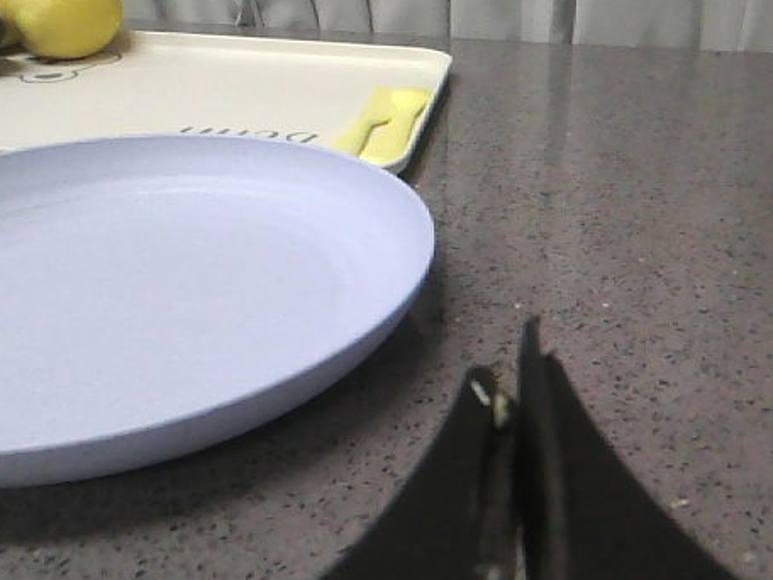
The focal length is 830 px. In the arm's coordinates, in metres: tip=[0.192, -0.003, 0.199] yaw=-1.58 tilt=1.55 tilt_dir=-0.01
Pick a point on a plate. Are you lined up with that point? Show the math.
Plate: pixel (166, 290)
Spot straight below the gripper: below the picture
Offset right in the picture ≈ -0.131 m
Offset up in the picture ≈ 0.187 m
Picture right, in the arm's axes = (cos(yaw), sin(yaw)) = (cos(-1.58), sin(-1.58)) = (-0.009, -1.000)
Picture up, in the arm's axes = (-sin(yaw), cos(yaw)) = (1.000, -0.009)
Move = offset right × picture right + offset up × picture up = -0.131 × (-0.009, -1.000) + 0.187 × (1.000, -0.009) = (0.188, 0.129) m
Goal = tip + move = (0.192, -0.003) + (0.188, 0.129) = (0.380, 0.126) m
Distance to move = √(0.188² + 0.129²) = 0.228 m
Lined up (within 0.02 m)? 0.228 ≥ 0.02, so no
